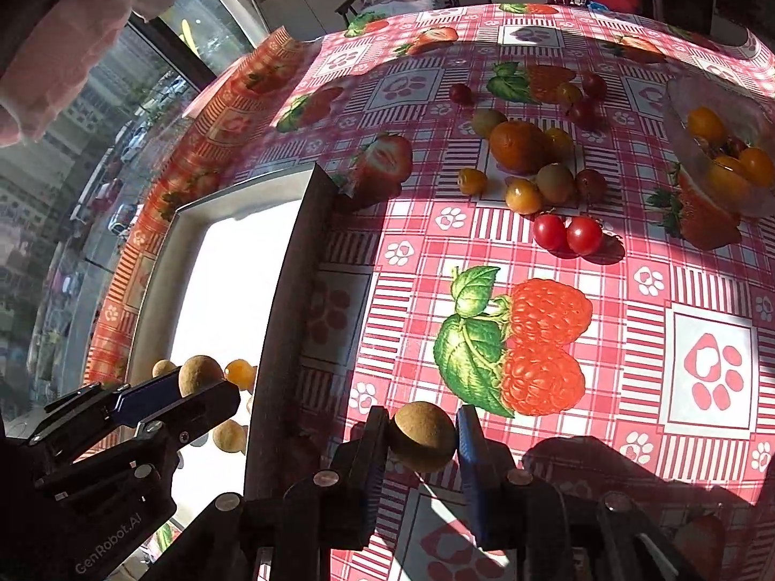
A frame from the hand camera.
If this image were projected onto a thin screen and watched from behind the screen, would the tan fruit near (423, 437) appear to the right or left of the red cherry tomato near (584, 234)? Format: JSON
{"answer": "right"}
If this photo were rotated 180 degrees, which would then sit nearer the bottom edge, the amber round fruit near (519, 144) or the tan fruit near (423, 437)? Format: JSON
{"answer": "the amber round fruit"}
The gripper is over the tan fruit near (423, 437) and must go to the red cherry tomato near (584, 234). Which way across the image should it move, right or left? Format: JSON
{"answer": "right"}
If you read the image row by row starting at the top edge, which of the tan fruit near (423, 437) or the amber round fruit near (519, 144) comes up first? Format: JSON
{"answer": "the amber round fruit"}
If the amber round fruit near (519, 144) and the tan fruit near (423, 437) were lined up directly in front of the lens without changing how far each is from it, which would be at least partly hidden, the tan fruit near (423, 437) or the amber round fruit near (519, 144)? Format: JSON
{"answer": "the amber round fruit"}
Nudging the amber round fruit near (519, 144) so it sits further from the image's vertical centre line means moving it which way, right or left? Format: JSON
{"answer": "right"}
